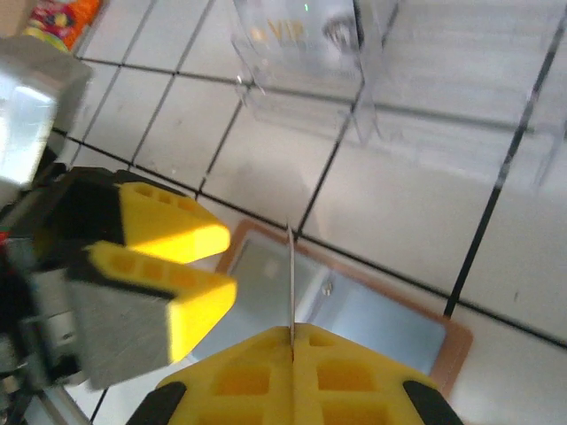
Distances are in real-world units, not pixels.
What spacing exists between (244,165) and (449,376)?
19.1 centimetres

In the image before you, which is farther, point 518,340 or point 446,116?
point 446,116

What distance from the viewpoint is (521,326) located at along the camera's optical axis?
6.47 inches

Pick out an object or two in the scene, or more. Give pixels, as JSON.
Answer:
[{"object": "thin credit card", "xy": [291, 274]}]

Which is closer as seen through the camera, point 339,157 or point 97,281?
point 97,281

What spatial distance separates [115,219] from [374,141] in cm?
16.0

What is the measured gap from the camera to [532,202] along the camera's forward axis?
0.577 feet

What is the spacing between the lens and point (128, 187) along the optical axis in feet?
0.60

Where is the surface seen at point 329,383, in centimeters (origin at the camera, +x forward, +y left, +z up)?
(7.1, -0.9, -3.4)

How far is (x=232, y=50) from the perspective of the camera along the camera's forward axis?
0.31m

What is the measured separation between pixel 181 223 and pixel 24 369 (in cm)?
9.0

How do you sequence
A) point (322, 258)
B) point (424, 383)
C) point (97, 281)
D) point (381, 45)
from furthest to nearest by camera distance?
point (381, 45) → point (322, 258) → point (97, 281) → point (424, 383)

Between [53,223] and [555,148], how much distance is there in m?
0.24

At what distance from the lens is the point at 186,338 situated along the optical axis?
139mm

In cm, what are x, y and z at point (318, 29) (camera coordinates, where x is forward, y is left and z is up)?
(20.1, -2.0, 10.8)

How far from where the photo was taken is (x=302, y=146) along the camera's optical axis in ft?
0.82

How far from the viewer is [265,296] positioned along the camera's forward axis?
0.22 meters

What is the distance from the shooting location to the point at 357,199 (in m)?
0.22
